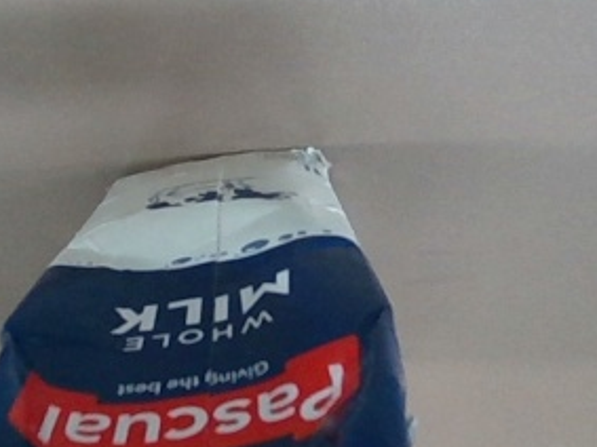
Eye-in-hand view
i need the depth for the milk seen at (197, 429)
around 11.5 cm
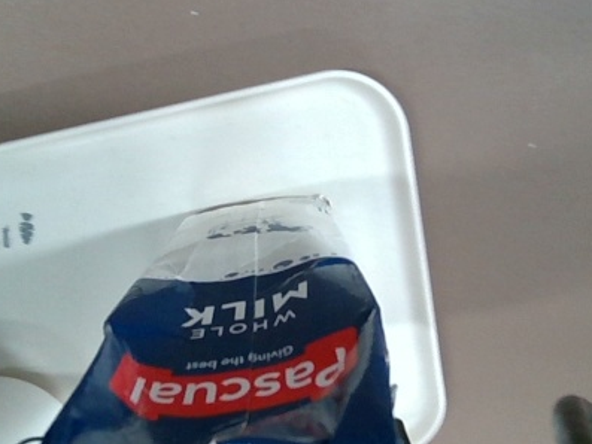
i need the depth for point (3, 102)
around 27.3 cm
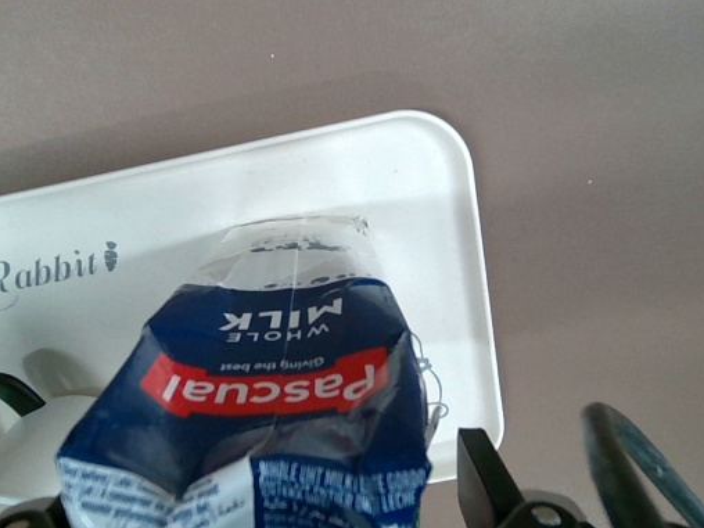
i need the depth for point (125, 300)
around 29.2 cm
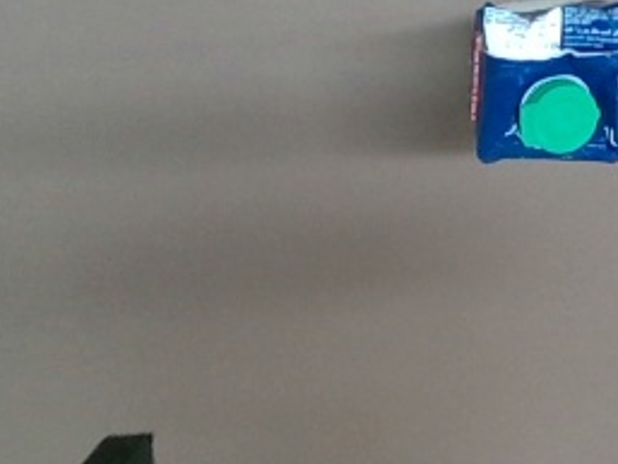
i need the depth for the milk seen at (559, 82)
around 37.5 cm
